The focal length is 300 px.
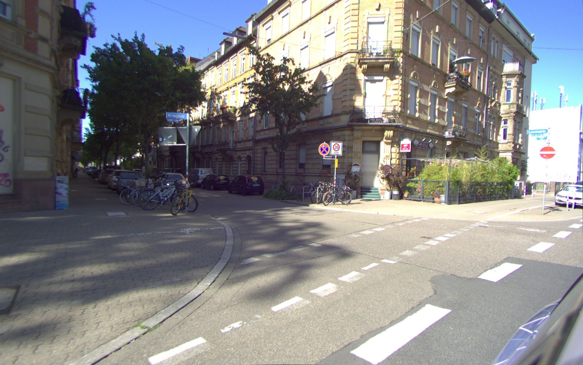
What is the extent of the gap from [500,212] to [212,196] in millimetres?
15869

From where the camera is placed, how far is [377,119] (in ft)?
59.6

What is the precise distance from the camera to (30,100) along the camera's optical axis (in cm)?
903

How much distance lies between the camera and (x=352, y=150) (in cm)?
1909

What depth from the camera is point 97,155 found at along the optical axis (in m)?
54.4

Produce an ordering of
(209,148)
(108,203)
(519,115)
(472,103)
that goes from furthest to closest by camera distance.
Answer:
(209,148)
(519,115)
(472,103)
(108,203)

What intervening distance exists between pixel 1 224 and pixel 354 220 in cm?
942

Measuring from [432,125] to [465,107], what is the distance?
21.0 ft

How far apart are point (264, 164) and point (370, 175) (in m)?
11.5

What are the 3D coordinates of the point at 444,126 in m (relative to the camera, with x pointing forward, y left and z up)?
(22.47, -11.66, 3.74)

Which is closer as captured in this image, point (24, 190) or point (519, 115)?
point (24, 190)

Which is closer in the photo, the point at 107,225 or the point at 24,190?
the point at 107,225

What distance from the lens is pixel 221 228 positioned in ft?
26.6

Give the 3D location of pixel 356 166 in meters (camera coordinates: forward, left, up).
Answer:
(18.95, -4.32, 0.76)

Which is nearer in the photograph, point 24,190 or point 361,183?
point 24,190

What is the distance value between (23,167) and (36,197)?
2.95 feet

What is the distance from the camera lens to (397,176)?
18.1 metres

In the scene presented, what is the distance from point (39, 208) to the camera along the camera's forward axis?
9.18 metres

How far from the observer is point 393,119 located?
18.0 meters

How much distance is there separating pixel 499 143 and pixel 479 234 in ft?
89.9

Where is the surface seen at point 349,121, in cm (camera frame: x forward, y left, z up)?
(1907, -391, 351)

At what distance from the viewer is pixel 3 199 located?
27.8ft

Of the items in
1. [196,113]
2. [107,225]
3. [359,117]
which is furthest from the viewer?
[196,113]
